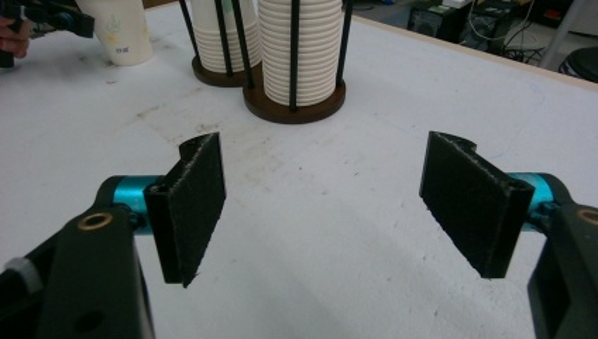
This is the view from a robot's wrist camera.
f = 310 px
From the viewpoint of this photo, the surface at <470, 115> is 296 mm away.
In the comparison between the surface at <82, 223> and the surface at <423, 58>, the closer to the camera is the surface at <82, 223>.
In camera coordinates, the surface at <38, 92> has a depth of 346 mm.
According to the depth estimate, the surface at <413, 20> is 1555 mm from the camera.
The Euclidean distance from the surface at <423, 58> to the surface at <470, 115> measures 128 mm.
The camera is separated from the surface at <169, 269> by 76 mm.
